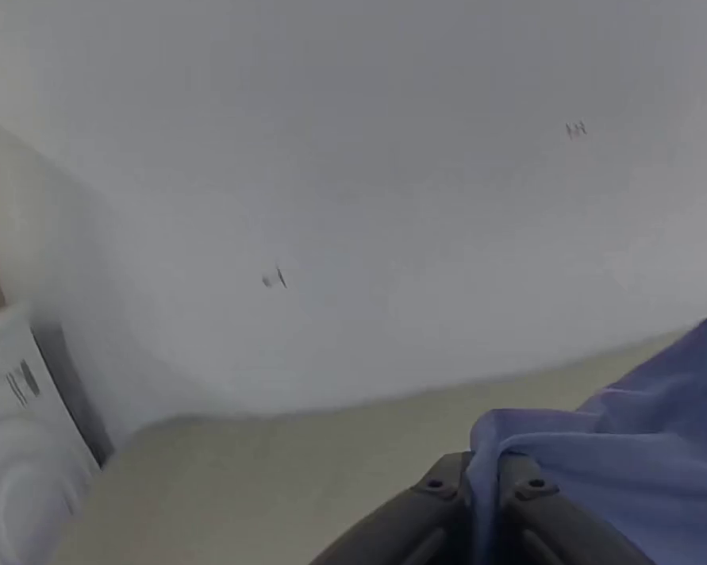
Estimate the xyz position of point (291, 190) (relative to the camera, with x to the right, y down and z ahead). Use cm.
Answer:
(-12.4, -17.5, 86.6)

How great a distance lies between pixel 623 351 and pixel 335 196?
68.2 centimetres

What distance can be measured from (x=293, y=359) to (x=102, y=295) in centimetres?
48.9

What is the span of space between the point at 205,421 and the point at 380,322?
0.451 m

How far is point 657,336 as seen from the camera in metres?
0.849

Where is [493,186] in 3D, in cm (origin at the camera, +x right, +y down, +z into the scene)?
(26.3, -18.5, 81.7)

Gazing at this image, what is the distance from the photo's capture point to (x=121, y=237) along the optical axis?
0.941 m

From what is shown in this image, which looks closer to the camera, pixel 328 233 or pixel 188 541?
pixel 188 541

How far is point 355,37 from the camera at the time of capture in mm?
763

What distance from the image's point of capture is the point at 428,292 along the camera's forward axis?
0.895 metres

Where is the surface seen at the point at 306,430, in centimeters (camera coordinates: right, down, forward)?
(-10.1, 28.5, 86.2)

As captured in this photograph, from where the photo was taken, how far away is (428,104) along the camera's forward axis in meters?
0.786

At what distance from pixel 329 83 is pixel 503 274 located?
50.6 cm

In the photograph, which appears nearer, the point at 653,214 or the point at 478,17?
the point at 478,17

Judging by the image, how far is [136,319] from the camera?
99.7 cm

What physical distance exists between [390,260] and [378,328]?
0.145 meters

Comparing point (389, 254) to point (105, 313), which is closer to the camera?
point (389, 254)

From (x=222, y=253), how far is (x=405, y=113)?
0.458m

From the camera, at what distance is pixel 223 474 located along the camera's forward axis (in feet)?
2.520

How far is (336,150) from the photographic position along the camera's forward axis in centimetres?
83.3

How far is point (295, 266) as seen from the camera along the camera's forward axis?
911mm

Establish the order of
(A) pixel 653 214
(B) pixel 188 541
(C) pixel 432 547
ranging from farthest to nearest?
1. (A) pixel 653 214
2. (B) pixel 188 541
3. (C) pixel 432 547

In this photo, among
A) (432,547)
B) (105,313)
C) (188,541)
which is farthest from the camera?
(105,313)
